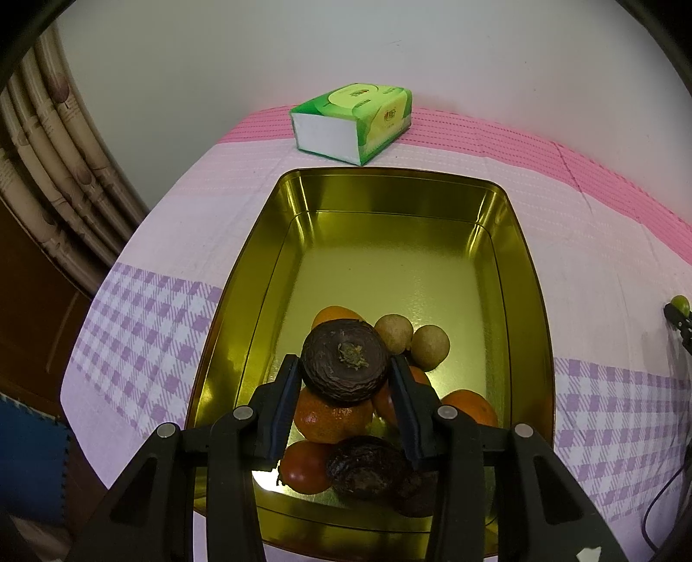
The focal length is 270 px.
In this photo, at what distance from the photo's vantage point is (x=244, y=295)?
6.16 inches

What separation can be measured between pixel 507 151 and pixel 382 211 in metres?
0.238

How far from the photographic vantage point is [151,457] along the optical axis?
1.91 inches

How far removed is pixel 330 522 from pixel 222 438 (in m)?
0.104

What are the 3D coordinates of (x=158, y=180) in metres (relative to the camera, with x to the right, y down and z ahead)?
(-0.614, -0.377, 0.665)

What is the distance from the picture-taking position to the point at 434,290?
179mm

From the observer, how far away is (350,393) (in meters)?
0.100

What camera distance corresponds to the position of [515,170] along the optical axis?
25.2cm

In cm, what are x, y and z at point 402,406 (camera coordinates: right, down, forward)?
(2.0, 3.9, 8.5)

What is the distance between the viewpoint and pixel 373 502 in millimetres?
115

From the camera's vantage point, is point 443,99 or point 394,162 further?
point 443,99

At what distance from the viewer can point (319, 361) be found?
103mm

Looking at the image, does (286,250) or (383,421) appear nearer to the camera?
(383,421)

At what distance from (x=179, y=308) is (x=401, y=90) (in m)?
0.348

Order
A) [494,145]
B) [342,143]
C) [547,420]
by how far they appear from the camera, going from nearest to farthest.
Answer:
[547,420], [342,143], [494,145]

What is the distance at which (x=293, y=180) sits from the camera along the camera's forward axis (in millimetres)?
195

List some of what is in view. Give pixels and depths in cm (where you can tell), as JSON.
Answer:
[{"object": "gold tin", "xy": [525, 268], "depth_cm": 13.5}, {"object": "red fruit", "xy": [304, 469], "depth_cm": 10.7}, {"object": "green fruit", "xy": [680, 302]}, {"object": "green tissue pack", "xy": [352, 122], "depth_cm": 22.4}, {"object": "curtain", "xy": [56, 164]}, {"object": "black cable", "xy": [644, 522]}]
